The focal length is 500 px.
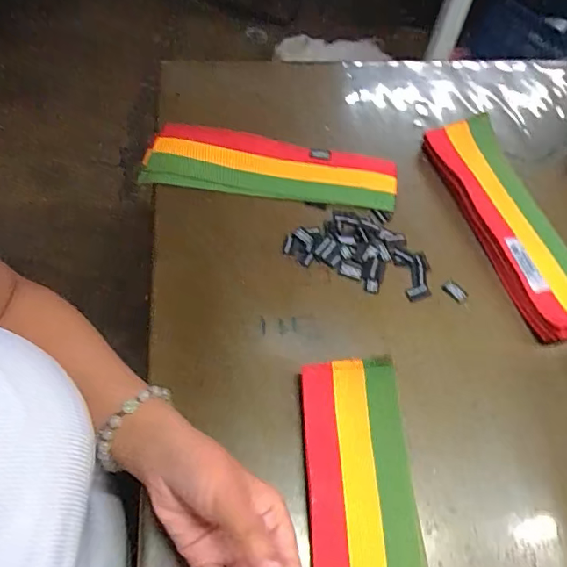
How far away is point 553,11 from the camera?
6.754 feet

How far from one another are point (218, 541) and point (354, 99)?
601 millimetres

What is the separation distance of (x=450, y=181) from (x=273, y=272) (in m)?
0.23

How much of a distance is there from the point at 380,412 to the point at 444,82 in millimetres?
509

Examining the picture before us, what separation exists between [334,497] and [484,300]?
24.6 centimetres

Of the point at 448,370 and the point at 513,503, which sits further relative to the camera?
the point at 448,370

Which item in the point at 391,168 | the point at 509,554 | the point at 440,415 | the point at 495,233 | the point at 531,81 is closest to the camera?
the point at 509,554

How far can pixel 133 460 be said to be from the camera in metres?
0.33

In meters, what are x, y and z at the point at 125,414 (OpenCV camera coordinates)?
(-0.108, 0.089, 0.336)

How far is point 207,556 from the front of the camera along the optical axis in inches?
12.02

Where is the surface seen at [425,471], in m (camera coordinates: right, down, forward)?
(0.116, 0.154, 0.404)

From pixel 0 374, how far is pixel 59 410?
3.8 cm

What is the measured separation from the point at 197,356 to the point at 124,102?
0.32m

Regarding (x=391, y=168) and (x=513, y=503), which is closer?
(x=513, y=503)

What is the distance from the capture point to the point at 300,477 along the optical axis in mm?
389

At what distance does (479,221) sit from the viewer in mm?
531

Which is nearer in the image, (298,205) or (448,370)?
(448,370)

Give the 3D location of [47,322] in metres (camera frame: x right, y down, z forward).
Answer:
(-0.185, 0.031, 0.388)

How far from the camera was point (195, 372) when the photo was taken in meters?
0.44

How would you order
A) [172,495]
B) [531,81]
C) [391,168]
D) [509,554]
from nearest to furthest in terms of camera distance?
1. [172,495]
2. [509,554]
3. [391,168]
4. [531,81]

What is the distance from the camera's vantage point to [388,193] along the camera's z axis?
0.56 m

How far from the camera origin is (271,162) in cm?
57.8

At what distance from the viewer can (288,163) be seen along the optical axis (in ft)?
1.89
